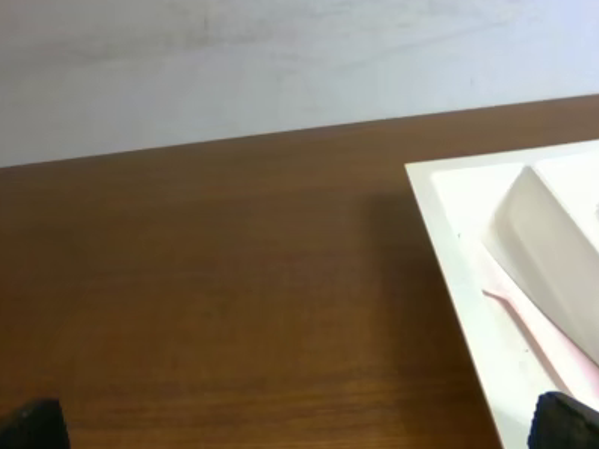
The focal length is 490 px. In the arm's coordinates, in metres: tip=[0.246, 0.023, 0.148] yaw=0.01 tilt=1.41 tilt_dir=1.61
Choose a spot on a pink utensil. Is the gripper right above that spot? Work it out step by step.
Pink utensil: at (584, 381)
Going straight down, the gripper lands: below the image
Gap right in the image ~ 0.135 m
Gap up in the image ~ 0.120 m
Image right, in the arm's axes = (cos(yaw), sin(yaw)) = (cos(0.01), sin(0.01)) = (1.000, 0.010)
Image up, in the arm's axes = (-sin(yaw), cos(yaw)) = (-0.010, 1.000)
Move = gap right * image right + gap up * image up = 0.135 * (1.000, 0.010) + 0.120 * (-0.010, 1.000) = (0.134, 0.121) m
New position = tip + move = (0.246, 0.023) + (0.134, 0.121) = (0.380, 0.144) m
Length of the move = sqrt(0.134**2 + 0.121**2) = 0.181 m
Lined up (within 0.02 m)? 0.181 >= 0.02, so no
